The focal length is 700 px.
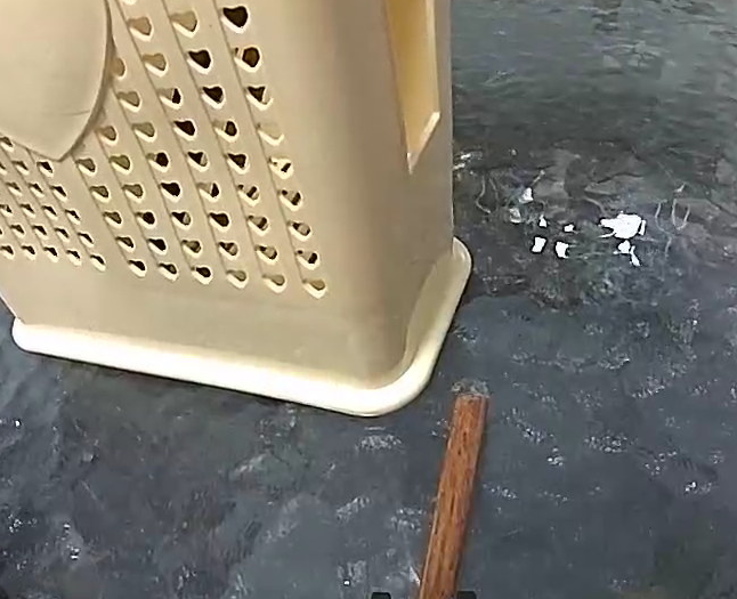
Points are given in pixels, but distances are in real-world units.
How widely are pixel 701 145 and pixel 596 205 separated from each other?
0.059 m

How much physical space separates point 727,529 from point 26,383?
19.1 cm

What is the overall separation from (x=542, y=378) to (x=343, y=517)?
0.190ft

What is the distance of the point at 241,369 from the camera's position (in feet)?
0.560

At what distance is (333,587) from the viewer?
134 mm

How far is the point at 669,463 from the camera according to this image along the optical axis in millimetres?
142

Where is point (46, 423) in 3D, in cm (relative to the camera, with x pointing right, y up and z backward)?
(-9.0, -3.1, -17.9)

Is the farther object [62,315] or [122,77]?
[62,315]

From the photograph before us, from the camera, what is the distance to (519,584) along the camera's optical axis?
12.8 cm

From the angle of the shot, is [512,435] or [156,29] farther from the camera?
[512,435]

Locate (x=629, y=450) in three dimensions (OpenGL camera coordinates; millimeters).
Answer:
(58, -32, -146)

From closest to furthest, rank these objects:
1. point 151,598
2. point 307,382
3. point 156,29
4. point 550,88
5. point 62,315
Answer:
point 156,29 → point 151,598 → point 307,382 → point 62,315 → point 550,88

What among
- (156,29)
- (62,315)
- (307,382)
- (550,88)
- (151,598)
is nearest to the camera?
(156,29)

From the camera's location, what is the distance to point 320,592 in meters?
0.133

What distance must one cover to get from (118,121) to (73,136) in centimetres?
1.2

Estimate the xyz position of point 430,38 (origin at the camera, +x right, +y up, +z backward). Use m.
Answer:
(0.012, 0.054, -0.136)

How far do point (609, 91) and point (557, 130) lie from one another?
0.040 meters

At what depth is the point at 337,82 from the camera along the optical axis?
0.344ft

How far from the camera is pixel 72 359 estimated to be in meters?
0.195

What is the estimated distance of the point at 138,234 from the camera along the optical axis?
0.143 m

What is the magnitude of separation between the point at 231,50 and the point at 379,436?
93mm

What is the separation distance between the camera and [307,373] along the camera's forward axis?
165 millimetres

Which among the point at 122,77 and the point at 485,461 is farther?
the point at 485,461
